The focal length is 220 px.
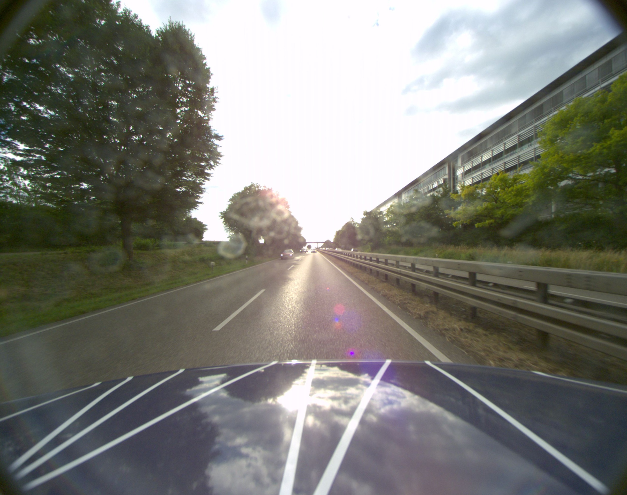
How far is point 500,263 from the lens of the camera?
18722 millimetres

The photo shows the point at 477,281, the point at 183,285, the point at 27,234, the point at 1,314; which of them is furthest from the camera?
the point at 27,234

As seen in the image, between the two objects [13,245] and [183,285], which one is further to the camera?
[13,245]

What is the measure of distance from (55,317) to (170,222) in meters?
8.22

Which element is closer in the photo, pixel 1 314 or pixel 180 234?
pixel 1 314

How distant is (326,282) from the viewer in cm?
1040

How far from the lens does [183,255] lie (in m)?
18.9

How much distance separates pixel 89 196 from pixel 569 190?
3017cm

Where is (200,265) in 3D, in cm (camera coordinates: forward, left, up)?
(1916, 991, -136)

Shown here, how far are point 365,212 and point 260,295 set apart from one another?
188ft

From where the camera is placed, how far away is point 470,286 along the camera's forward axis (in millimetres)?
9107

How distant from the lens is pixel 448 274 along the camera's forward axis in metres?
4.79

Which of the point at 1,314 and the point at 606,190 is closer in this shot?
the point at 1,314

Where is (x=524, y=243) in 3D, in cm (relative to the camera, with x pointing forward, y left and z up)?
(2194, -2089, 60)

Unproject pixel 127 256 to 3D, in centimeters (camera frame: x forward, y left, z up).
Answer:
(1227, 1044, -38)

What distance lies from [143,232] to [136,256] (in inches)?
398

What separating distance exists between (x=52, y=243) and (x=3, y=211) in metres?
2.62

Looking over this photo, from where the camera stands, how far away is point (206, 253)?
23.0m

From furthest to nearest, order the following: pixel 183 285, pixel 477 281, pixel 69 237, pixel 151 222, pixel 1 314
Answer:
1. pixel 69 237
2. pixel 151 222
3. pixel 183 285
4. pixel 1 314
5. pixel 477 281

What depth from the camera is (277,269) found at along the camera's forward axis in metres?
17.7

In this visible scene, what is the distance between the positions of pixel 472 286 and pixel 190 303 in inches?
422

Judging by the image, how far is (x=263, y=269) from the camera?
1741cm

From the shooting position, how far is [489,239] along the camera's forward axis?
27365 millimetres
